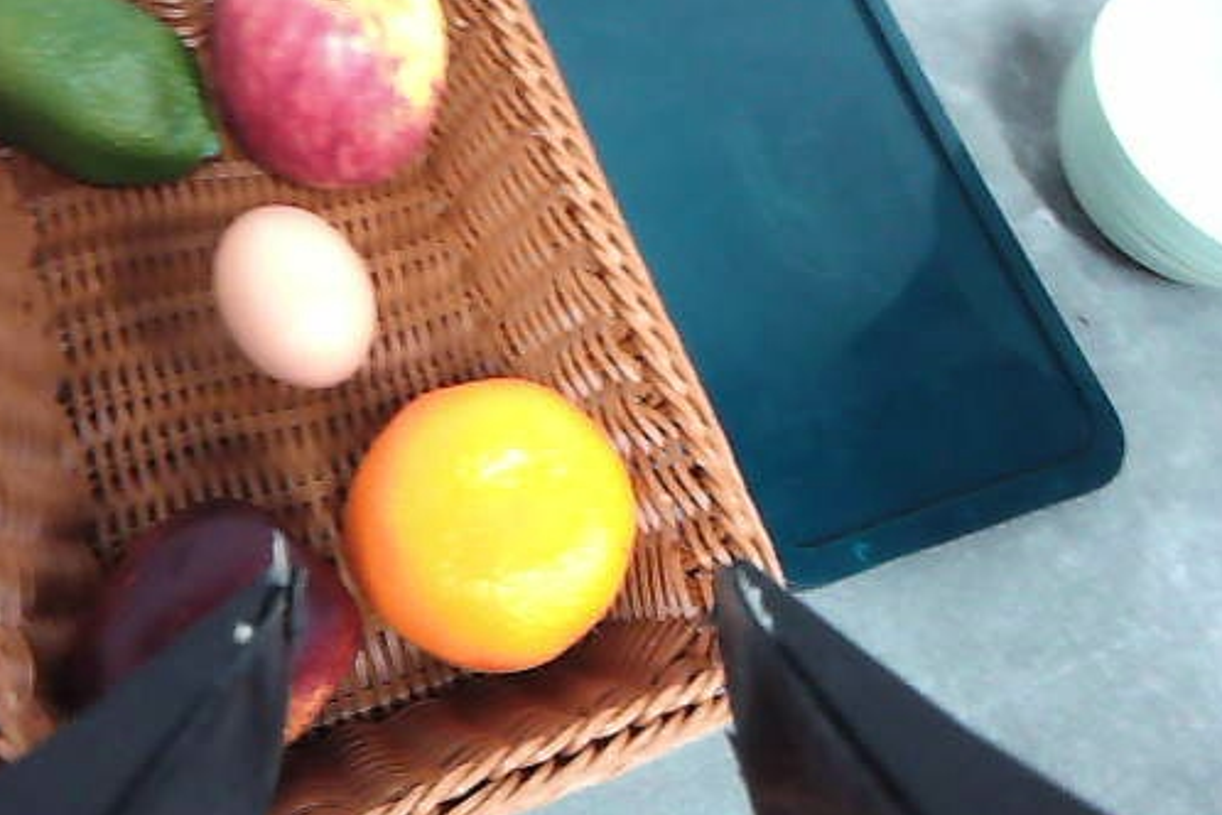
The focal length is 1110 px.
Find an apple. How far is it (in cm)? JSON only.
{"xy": [327, 18], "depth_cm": 31.7}
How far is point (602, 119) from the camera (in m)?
0.425
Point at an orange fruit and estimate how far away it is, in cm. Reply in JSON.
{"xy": [491, 504], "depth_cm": 27.9}
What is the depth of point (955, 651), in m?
0.369
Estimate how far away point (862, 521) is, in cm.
37.8
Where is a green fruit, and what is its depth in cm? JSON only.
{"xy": [72, 72], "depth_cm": 31.6}
